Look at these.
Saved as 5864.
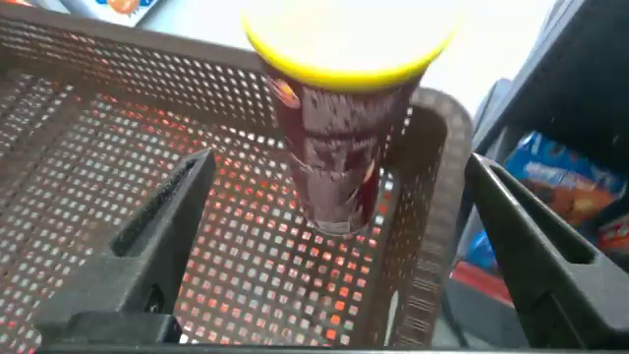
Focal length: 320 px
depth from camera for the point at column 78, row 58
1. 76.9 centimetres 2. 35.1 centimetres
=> 2
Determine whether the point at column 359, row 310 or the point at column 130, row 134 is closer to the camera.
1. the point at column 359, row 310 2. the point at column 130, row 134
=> 1
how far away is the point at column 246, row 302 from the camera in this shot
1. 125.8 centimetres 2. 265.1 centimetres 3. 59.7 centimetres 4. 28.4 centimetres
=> 4
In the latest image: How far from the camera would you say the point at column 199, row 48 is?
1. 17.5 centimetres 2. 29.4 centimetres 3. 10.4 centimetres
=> 2
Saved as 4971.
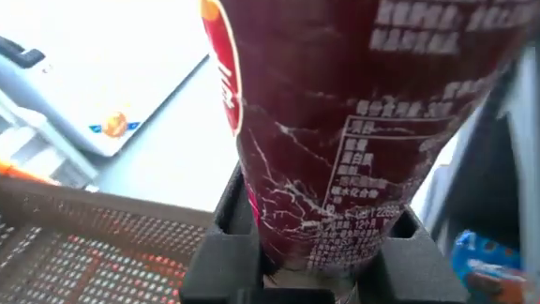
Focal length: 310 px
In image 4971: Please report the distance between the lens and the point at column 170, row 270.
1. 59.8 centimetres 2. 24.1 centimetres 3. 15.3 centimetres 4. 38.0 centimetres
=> 4
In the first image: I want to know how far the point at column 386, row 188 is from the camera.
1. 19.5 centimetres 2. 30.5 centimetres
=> 2
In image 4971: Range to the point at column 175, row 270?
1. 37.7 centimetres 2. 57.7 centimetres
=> 1
